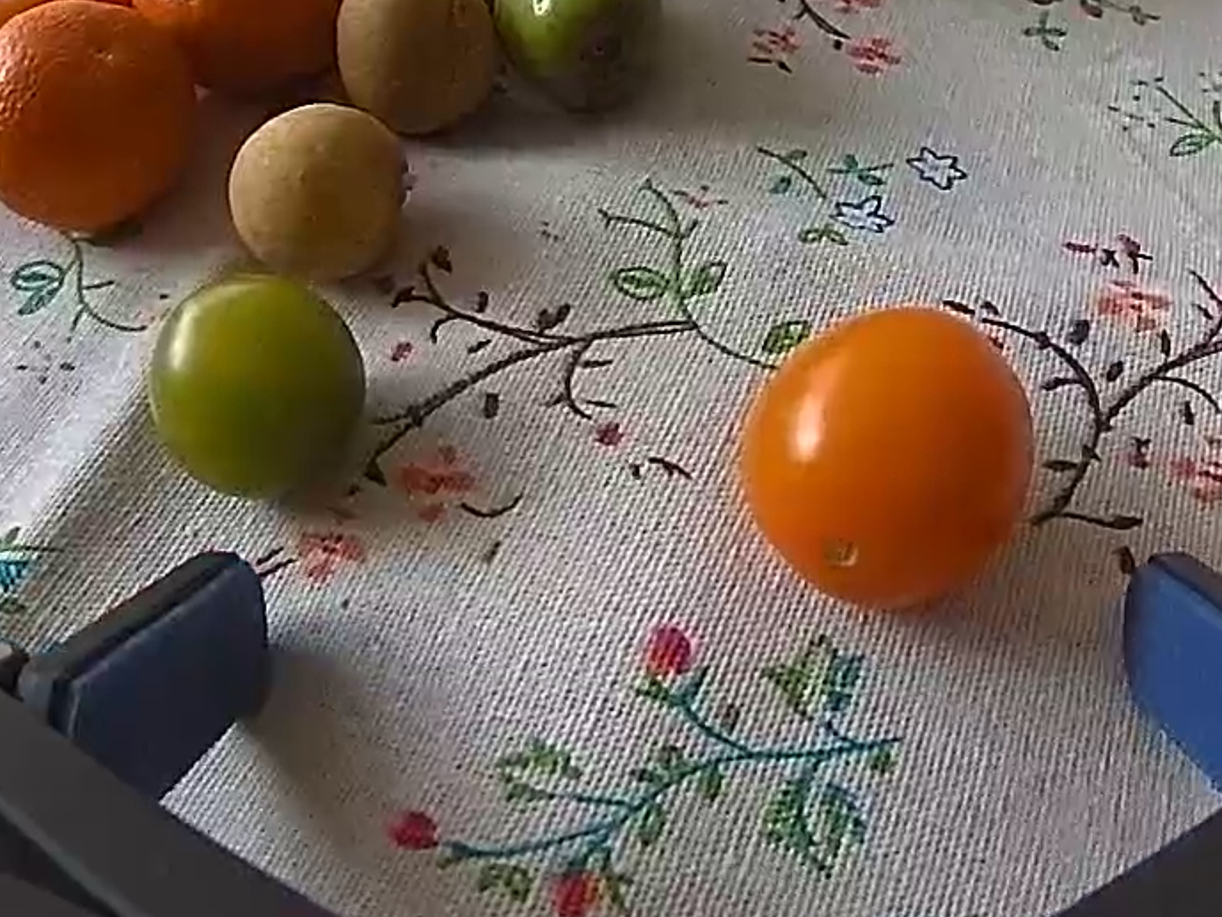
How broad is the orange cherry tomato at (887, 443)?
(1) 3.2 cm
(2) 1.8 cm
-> 1
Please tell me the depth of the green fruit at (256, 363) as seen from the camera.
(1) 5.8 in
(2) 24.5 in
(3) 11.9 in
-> 1
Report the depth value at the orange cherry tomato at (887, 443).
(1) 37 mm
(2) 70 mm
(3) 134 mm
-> 3
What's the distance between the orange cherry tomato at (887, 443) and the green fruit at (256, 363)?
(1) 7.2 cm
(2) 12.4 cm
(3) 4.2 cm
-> 1
